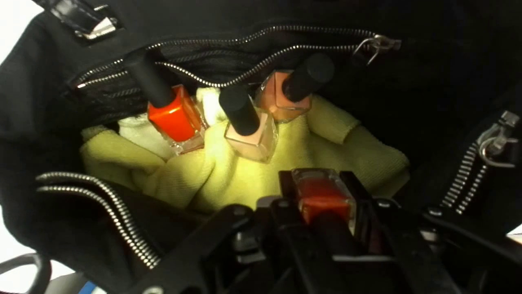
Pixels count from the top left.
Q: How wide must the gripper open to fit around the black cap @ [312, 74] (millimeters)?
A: Maybe 16 millimeters.
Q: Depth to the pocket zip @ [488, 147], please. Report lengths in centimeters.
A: I'd estimate 12.9 centimeters.
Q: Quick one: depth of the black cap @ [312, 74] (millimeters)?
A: 152 millimeters, roughly.
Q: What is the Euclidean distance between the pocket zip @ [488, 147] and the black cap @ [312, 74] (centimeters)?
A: Best guess: 8.4 centimeters.
